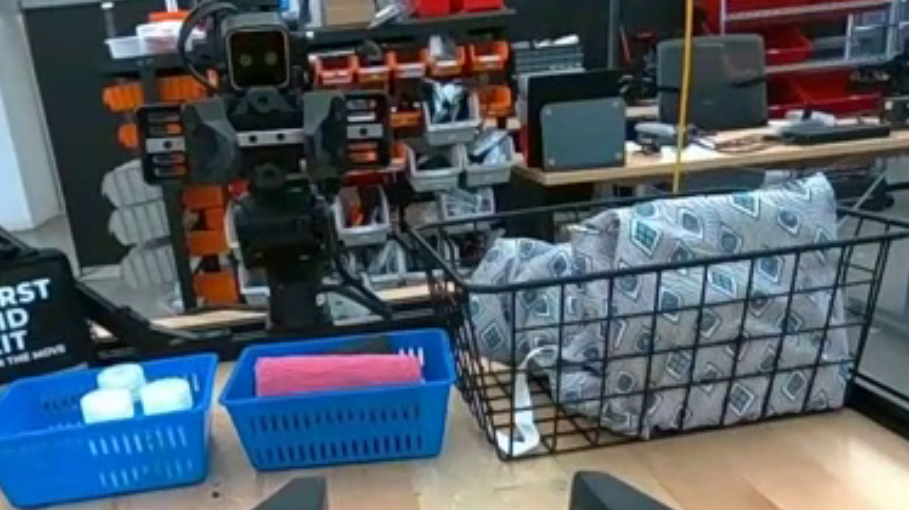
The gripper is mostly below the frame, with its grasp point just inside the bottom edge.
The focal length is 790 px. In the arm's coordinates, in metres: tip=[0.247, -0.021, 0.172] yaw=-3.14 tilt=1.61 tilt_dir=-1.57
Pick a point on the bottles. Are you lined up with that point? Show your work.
Bottles: at (130, 394)
Spot straight below the gripper: below the image
Offset right in the image ≈ -0.186 m
Offset up in the image ≈ 0.389 m
Image right, in the arm's axes = (cos(yaw), sin(yaw)) = (cos(-3.14), sin(-3.14)) = (-1.000, -0.002)
Image up, in the arm's axes = (-sin(yaw), cos(yaw)) = (0.002, -1.000)
Move = offset right * image right + offset up * image up = -0.186 * (-1.000, -0.002) + 0.389 * (0.002, -1.000) = (0.187, -0.389) m
Target = tip + move = (0.247, -0.021) + (0.187, -0.389) = (0.434, -0.410) m
Distance to move = sqrt(0.187^2 + (-0.389)^2) = 0.432 m
Lined up (within 0.02 m)? 0.432 >= 0.02, so no
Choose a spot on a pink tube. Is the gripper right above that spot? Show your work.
Pink tube: at (336, 375)
Spot straight below the gripper: below the image
Offset right in the image ≈ -0.048 m
Offset up in the image ≈ 0.378 m
Image right, in the arm's axes = (cos(yaw), sin(yaw)) = (cos(-3.14), sin(-3.14)) = (-1.000, -0.002)
Image up, in the arm's axes = (-sin(yaw), cos(yaw)) = (0.002, -1.000)
Move = offset right * image right + offset up * image up = -0.048 * (-1.000, -0.002) + 0.378 * (0.002, -1.000) = (0.049, -0.378) m
Target = tip + move = (0.247, -0.021) + (0.049, -0.378) = (0.296, -0.399) m
Distance to move = sqrt(0.049^2 + (-0.378)^2) = 0.381 m
Lined up (within 0.02 m)? 0.381 >= 0.02, so no
